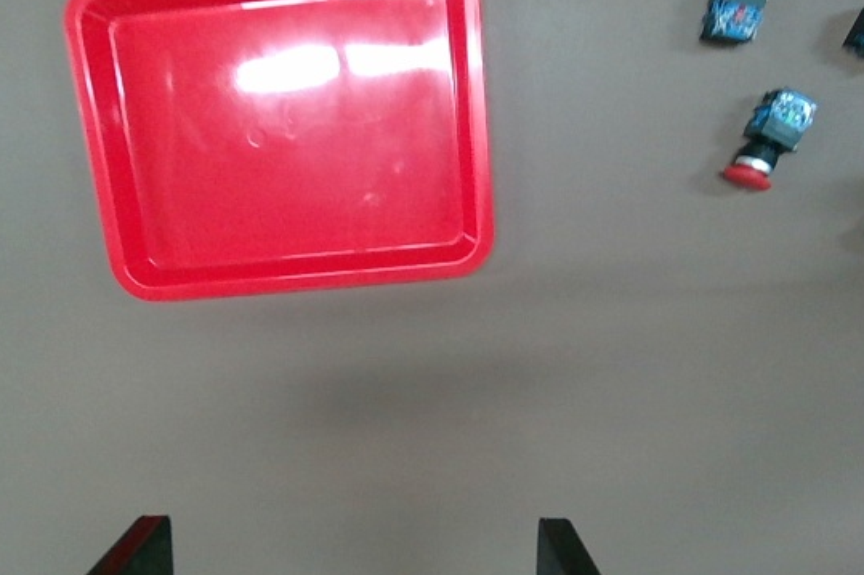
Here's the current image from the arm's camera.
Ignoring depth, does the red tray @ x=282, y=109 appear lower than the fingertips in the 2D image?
No
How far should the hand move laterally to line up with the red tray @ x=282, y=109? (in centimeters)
Left: 8.8 centimeters
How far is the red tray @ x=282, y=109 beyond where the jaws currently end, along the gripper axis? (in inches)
15.3 inches
